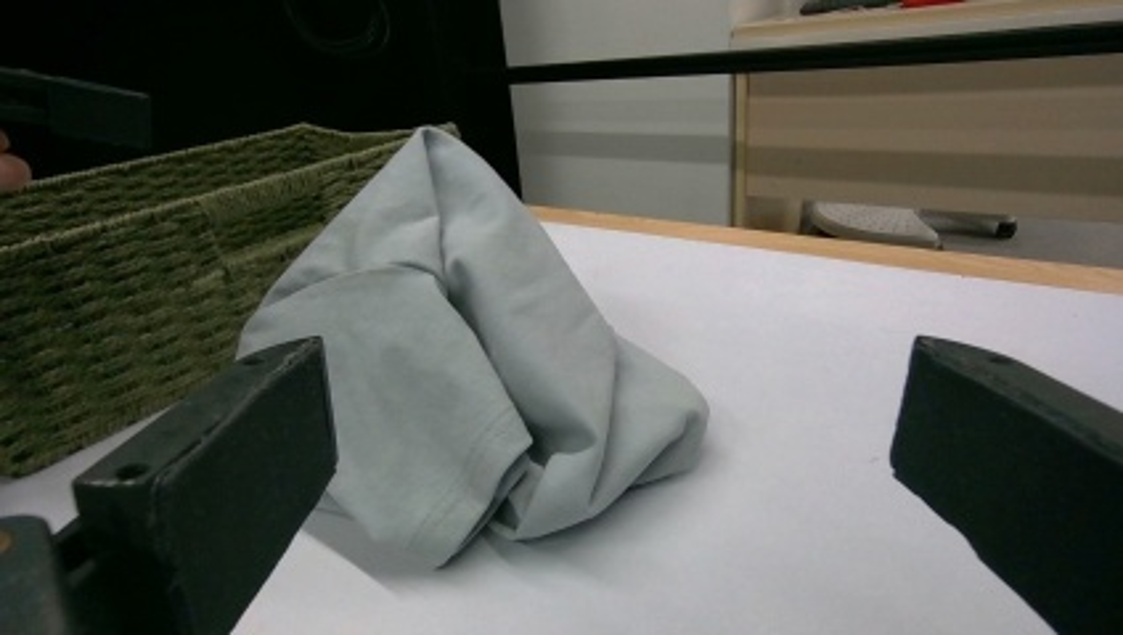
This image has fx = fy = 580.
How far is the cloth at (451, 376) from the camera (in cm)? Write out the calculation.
Physical size ≈ 17.4 cm
Endpoints: (321, 236), (582, 517)
Size in the image = √((582 − 321)² + (517 − 236)²) = 384 px
Distance = focal length × physical size ÷ size in the image = 580 × 17.4 ÷ 384 = 26.3 cm
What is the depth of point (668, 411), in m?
0.252
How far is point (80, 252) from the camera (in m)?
0.319
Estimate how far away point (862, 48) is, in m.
0.961
